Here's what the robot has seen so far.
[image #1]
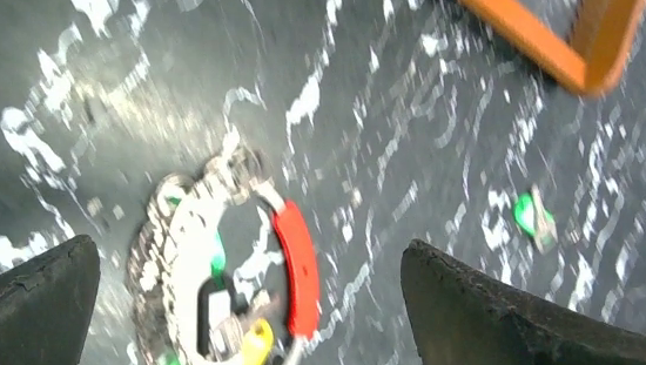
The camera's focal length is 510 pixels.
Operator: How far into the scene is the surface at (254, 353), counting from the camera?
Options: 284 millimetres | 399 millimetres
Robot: 284 millimetres
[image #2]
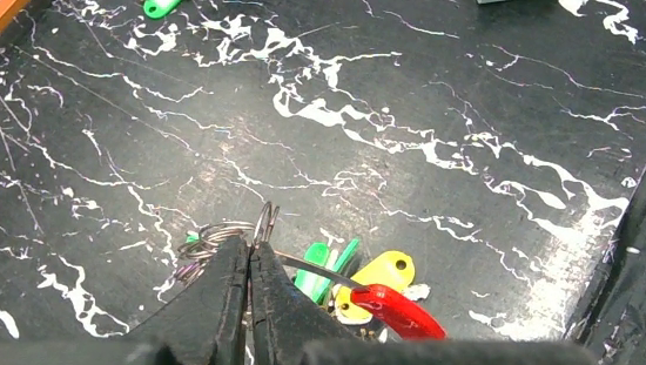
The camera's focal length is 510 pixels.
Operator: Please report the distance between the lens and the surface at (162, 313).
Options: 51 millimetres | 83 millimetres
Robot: 83 millimetres
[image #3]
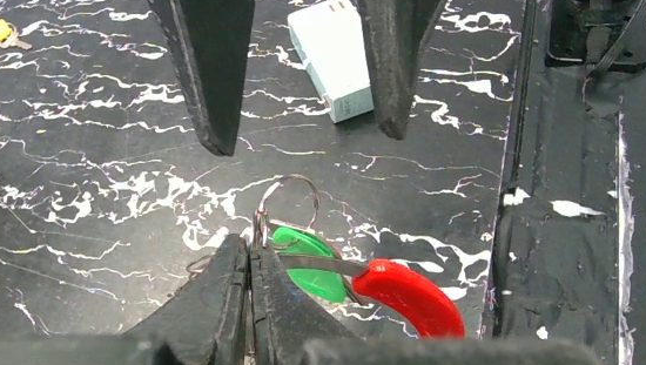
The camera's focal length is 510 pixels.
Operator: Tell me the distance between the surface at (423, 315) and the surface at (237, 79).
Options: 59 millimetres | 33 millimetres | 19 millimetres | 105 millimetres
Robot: 105 millimetres
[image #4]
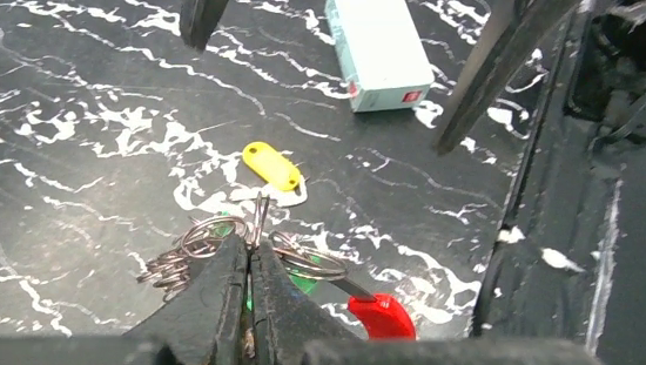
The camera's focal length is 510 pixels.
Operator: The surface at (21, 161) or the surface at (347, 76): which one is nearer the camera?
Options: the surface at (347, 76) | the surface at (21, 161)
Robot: the surface at (21, 161)
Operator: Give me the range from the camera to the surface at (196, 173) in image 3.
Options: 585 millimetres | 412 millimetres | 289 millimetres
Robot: 412 millimetres
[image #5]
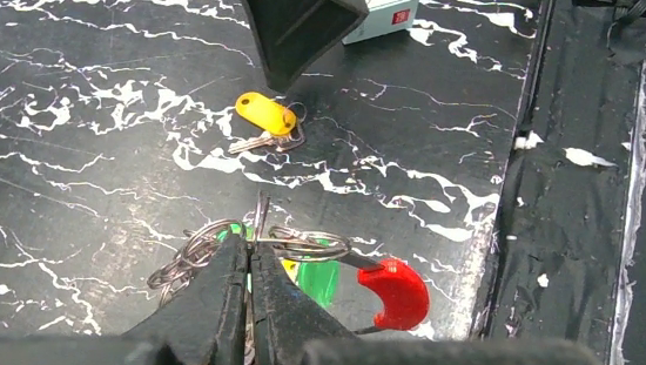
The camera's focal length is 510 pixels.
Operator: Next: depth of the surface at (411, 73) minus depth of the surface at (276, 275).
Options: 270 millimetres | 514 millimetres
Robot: 270 millimetres
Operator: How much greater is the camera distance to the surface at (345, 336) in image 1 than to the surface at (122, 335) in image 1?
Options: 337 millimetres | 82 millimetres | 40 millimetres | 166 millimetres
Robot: 82 millimetres
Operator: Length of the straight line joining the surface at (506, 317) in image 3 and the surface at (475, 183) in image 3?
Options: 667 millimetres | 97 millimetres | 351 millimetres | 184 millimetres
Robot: 97 millimetres
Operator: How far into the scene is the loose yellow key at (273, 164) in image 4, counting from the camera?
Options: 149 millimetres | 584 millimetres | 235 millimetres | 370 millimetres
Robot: 370 millimetres
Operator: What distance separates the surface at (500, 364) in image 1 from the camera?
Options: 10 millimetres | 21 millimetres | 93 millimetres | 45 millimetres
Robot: 93 millimetres
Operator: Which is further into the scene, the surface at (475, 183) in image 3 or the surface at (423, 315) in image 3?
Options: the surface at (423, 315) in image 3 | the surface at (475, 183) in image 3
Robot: the surface at (475, 183) in image 3
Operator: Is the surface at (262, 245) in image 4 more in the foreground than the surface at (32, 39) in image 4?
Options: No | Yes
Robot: Yes
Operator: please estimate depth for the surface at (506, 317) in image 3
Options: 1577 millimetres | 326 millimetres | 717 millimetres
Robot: 326 millimetres
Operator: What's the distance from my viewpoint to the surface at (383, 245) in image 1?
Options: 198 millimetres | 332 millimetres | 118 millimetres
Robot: 332 millimetres
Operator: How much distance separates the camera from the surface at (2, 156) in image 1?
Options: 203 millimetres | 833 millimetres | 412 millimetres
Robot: 203 millimetres
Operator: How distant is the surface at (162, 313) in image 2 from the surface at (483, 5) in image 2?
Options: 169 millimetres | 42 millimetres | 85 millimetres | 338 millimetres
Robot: 338 millimetres
